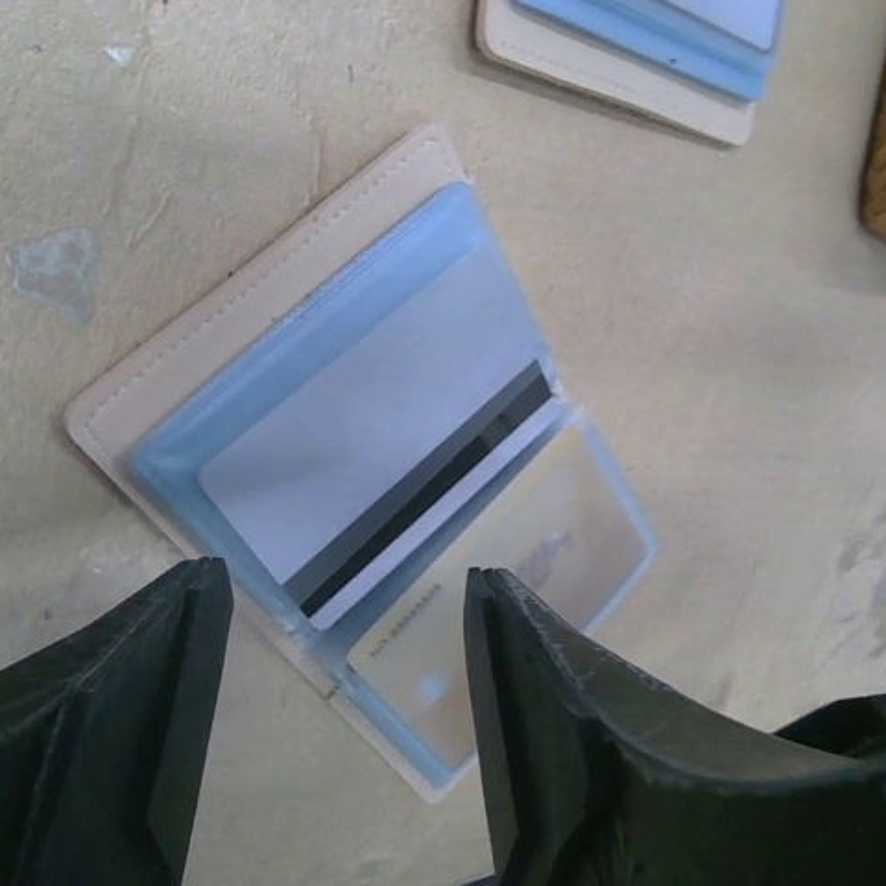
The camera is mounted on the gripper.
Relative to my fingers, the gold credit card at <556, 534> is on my right.
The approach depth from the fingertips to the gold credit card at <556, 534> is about 1.9 in.
